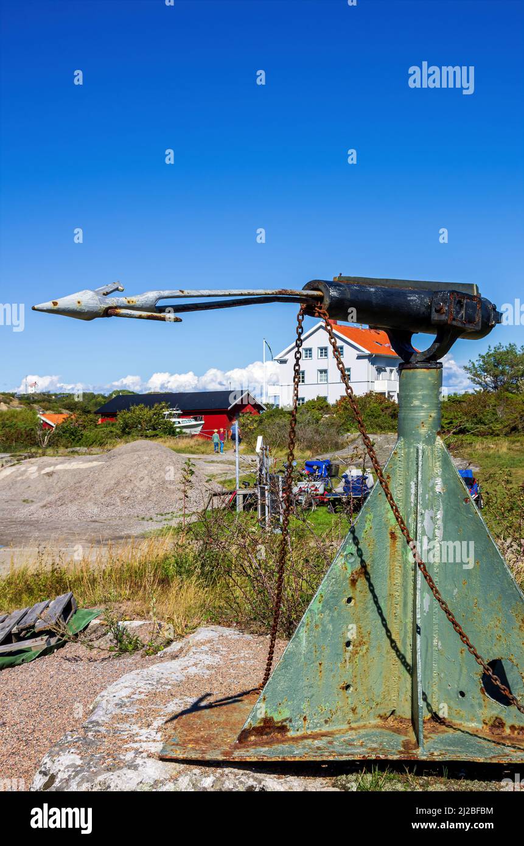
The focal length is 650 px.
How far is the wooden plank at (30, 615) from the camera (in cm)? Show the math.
Opposite edges: (48, 599), (18, 634)
True span ≈ 37.2 cm
Span in pixels = sqrt((48 - 18)^2 + (634 - 599)^2) = 46 px
Depth = focal length * true span / span in pixels = 650 * 37.2 / 46 = 525.7 cm
